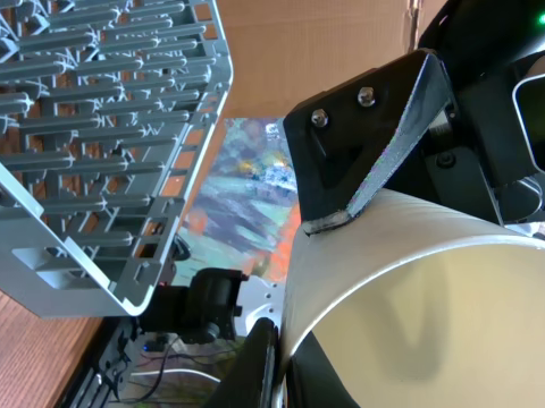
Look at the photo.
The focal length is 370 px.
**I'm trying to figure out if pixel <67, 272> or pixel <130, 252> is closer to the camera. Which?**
pixel <67, 272>

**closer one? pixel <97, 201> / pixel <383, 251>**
pixel <383, 251>

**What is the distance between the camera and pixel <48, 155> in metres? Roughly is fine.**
0.31 m

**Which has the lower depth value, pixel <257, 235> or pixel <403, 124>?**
pixel <403, 124>

